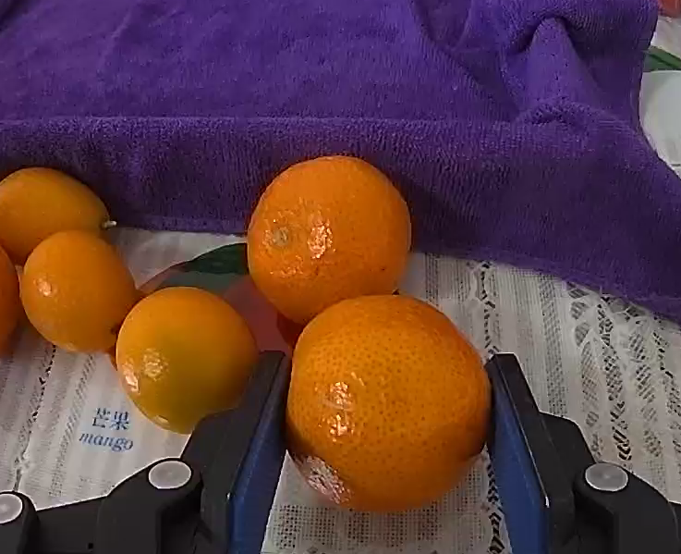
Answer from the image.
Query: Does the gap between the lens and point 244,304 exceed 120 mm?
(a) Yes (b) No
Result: a
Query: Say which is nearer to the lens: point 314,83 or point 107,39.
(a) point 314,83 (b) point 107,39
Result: a
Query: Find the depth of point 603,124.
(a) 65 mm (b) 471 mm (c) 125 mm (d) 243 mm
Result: c
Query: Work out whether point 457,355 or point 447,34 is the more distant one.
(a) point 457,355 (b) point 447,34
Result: b
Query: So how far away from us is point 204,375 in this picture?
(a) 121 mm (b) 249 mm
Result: a
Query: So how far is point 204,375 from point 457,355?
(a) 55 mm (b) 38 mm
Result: a
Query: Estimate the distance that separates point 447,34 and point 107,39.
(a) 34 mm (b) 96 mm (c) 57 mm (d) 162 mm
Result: d
